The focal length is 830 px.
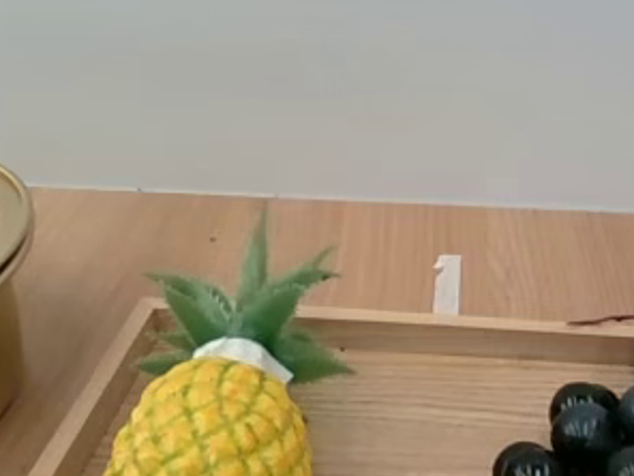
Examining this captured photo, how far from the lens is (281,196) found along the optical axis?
0.506m

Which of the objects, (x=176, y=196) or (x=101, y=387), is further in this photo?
(x=176, y=196)

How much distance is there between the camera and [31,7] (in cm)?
47.8

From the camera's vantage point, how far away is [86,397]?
313 mm

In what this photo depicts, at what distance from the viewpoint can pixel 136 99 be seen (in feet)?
1.620

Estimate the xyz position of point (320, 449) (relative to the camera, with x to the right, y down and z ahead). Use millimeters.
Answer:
(1, 78, 302)

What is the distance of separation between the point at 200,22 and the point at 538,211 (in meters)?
0.213

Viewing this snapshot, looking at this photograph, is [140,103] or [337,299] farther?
[140,103]

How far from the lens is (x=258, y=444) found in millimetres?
231

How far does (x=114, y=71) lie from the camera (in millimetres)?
488

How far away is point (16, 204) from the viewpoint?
1.113 ft

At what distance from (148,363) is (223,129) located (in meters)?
0.193

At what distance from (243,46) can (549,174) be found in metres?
0.183

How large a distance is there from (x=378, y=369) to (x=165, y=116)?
22.5cm

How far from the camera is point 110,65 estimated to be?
0.487 metres

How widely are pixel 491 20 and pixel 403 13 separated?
4.6 centimetres

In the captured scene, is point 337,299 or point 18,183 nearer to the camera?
point 18,183

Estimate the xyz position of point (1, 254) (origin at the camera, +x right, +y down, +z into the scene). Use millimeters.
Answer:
(-110, 7, 309)

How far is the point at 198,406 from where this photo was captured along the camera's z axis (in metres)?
0.238

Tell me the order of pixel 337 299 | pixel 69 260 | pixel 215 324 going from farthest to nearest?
pixel 69 260, pixel 337 299, pixel 215 324

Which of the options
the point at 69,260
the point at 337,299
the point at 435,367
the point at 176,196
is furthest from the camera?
the point at 176,196

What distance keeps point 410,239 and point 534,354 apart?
0.131 metres

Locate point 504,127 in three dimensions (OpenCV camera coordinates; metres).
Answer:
(0.104, -0.061, 0.462)
